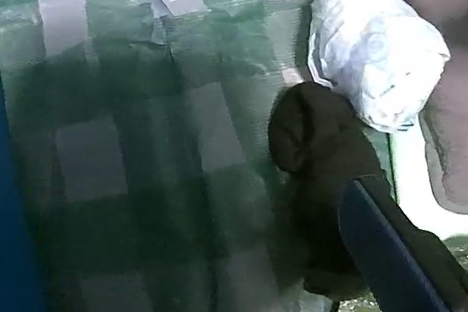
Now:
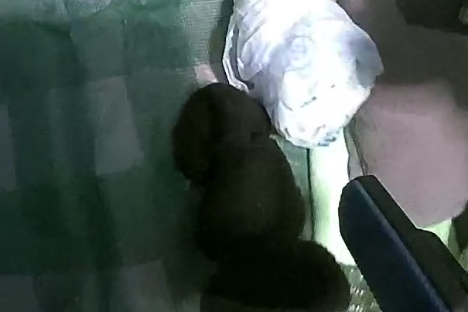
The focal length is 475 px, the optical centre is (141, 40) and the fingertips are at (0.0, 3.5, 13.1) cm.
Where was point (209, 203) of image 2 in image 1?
[305, 192]
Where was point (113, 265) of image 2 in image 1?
[219, 257]
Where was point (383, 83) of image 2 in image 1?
[451, 68]
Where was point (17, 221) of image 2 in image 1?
[126, 221]
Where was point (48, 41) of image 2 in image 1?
[147, 56]
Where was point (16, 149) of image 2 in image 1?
[124, 156]
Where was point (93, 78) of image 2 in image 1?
[191, 87]
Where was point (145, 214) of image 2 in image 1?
[246, 207]
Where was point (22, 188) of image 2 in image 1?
[130, 191]
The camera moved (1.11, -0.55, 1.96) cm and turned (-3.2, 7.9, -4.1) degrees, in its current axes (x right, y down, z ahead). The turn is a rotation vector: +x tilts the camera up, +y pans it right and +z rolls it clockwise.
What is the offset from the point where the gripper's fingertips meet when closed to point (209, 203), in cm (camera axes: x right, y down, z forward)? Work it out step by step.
Same point in image 1: (305, 192)
Lens distortion: too large to triangulate
Depth by eye ~ 15.3 cm
Right of the camera ~ 2.3 cm
Down from the camera ~ 5.5 cm
From the fingertips = (right, down, depth) - fingertips = (2.3, 5.5, 15.3) - (0.0, 3.5, 13.1) = (2.3, 2.0, 2.2) cm
Between the fingers? no
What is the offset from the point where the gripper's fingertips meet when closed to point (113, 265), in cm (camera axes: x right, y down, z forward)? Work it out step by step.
Same point in image 1: (219, 257)
Lens distortion: noticeable, but triangulation still works here
Without the rotation = (219, 257) rotated by (3.2, -7.9, 4.1) degrees = (138, 226)
Shift in y = 226 - 265 = -39 px
Pixels from centre = 226 - 40 = 186 px
Depth = (focal length * move down - pixels from centre * move ahead) / shift = (475 * (-0.55) - 186 * 1.96) / (-39) = (-261.25 - 364.56) / (-39) = -625.81 / (-39) = 16.0 cm
Right of the camera ~ -1.0 cm
Down from the camera ~ 8.2 cm
From the fingertips = (right, down, depth) - fingertips = (-1.0, 8.2, 16.0) - (0.0, 3.5, 13.1) = (-1.0, 4.7, 2.9) cm
Between the fingers? no
